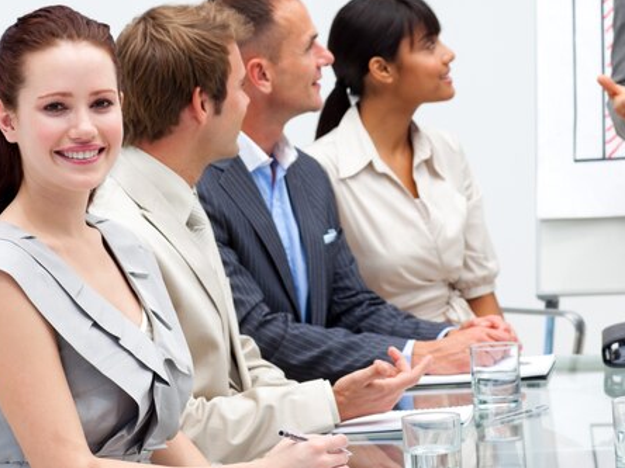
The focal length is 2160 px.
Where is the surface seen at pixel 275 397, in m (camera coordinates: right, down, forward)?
(-0.06, 0.25, 3.30)

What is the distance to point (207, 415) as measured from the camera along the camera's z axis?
3241mm

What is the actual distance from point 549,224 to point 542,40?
527mm

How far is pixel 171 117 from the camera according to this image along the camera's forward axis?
3514 mm

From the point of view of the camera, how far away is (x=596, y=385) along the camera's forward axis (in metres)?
3.70

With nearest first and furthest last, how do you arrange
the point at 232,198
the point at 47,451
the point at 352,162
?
the point at 47,451 → the point at 232,198 → the point at 352,162

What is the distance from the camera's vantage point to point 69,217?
2.84 metres

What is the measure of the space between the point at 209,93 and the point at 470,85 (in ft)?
13.8

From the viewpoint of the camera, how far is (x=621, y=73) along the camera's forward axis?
515cm

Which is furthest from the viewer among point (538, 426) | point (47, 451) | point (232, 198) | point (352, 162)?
point (352, 162)

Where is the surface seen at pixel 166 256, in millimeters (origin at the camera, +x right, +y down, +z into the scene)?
(-224, 35, 3318)

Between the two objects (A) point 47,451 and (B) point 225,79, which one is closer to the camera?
(A) point 47,451

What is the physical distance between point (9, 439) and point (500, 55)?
17.1 feet

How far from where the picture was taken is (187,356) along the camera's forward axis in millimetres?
2929

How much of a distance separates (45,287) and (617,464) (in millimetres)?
733

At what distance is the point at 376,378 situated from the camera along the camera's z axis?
3.27 meters

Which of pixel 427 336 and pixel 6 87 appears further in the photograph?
pixel 427 336

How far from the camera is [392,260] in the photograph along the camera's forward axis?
16.9 feet

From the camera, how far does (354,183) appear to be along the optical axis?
5.14m

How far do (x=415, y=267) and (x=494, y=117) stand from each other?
2594 millimetres

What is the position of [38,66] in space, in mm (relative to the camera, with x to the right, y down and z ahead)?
(-345, -211, 2722)

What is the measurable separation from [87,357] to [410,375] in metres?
0.80
